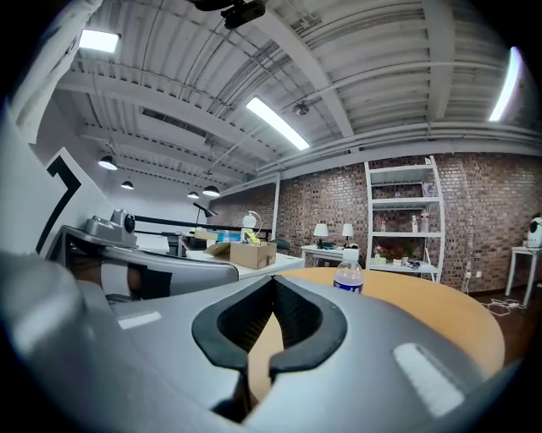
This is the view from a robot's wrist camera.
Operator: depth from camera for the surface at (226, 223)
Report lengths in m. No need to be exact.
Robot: Approximately 5.26 m.
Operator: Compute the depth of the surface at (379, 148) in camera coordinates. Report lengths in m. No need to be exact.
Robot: Approximately 1.81 m.
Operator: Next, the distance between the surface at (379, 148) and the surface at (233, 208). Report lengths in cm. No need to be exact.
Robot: Approximately 497 cm.
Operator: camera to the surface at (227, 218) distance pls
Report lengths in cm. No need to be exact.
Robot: Approximately 530 cm.
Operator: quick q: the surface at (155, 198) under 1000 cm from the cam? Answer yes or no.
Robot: Yes.
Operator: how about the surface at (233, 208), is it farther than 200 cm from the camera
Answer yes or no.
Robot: Yes.
